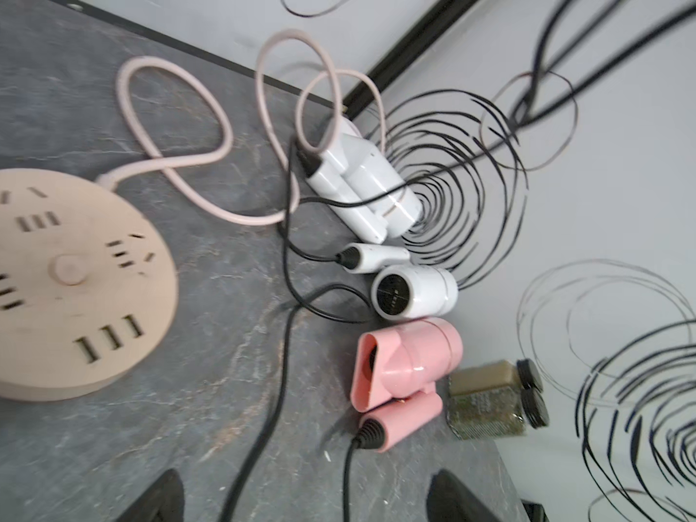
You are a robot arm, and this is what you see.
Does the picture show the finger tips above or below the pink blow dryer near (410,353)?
The finger tips appear below the pink blow dryer near (410,353) in the picture.
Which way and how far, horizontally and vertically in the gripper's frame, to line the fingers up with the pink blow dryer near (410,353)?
The gripper should go 0.096 m right and 0.096 m down.
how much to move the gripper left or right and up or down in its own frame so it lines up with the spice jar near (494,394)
The sideways and vertical offset from the gripper's axis to the spice jar near (494,394) is 0.234 m right and 0.200 m down.
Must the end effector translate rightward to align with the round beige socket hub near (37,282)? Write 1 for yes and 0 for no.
0
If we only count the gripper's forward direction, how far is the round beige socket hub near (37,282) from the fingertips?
That'd be 0.076 m.
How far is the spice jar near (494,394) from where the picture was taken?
The depth is 0.409 m.
